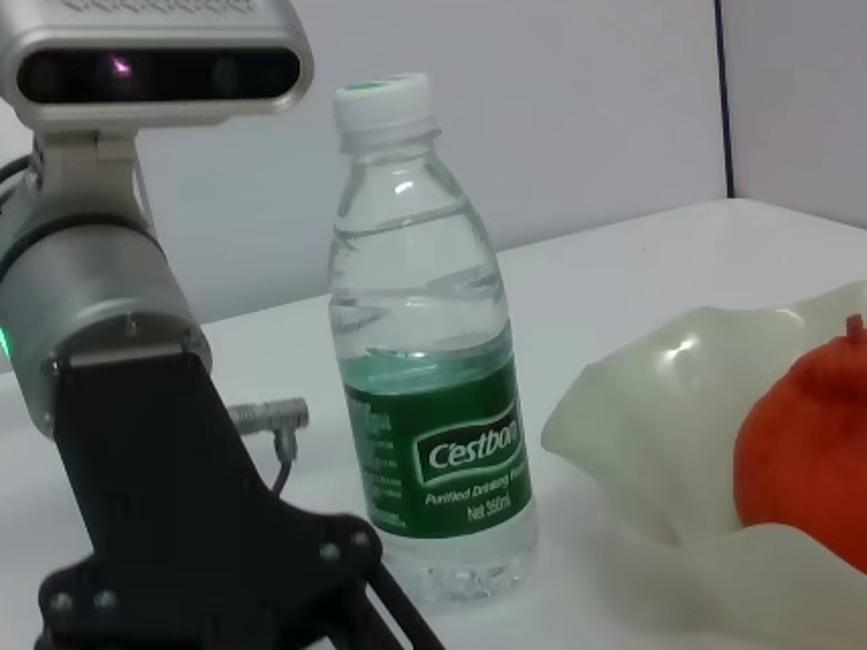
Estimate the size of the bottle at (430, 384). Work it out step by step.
Real size ~ 17.5 cm
Endpoints: (380, 81), (466, 600)
Size in the image = sqrt((466 - 380)**2 + (600 - 81)**2) = 526 px
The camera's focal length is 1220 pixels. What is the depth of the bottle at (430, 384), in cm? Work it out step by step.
Depth = focal length * real size / size in the image = 1220 * 17.5 / 526 = 40.6 cm
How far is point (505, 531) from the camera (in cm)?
41.6
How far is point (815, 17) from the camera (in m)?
0.738
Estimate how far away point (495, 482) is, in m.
0.410
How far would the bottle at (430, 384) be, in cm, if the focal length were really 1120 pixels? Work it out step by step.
Depth = focal length * real size / size in the image = 1120 * 17.5 / 526 = 37.3 cm
